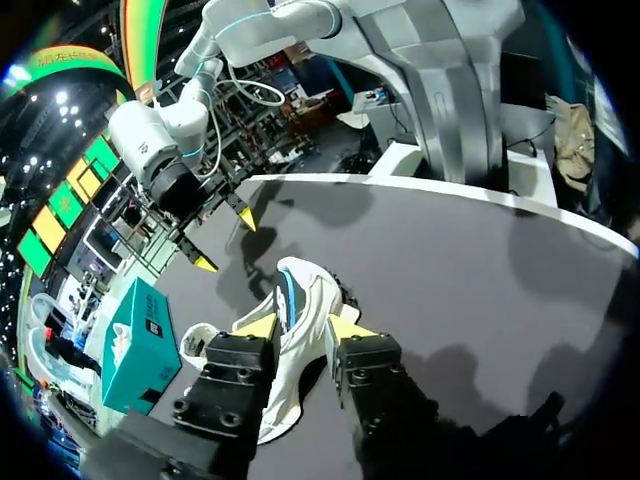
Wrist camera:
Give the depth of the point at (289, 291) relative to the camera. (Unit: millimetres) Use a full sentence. The distance between the lens and the point at (289, 291) is 225 millimetres.
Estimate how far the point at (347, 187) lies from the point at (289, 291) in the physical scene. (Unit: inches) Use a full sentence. The estimated distance from the point at (347, 187) to the point at (289, 291) is 14.0 inches.
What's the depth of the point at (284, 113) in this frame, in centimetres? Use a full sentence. The point at (284, 113) lies at roughly 253.9 centimetres from the camera.
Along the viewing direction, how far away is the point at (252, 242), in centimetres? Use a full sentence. In this image, the depth of the point at (252, 242) is roughly 55.3 centimetres.
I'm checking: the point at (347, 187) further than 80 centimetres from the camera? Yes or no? No.
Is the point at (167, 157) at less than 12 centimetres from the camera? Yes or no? No.
